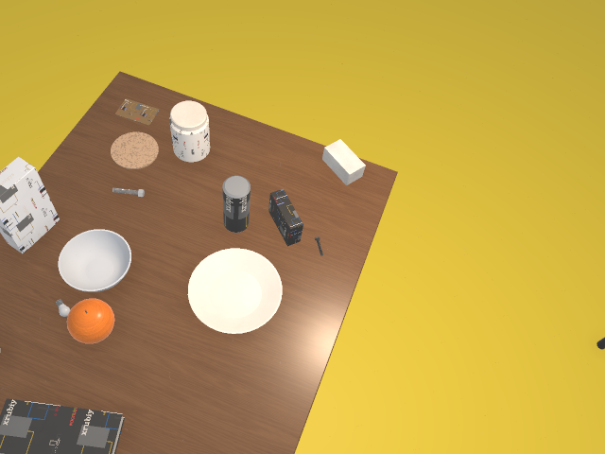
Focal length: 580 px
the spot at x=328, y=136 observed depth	219 centimeters.
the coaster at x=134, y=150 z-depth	127 centimeters.
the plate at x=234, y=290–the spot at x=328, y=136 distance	119 centimeters.
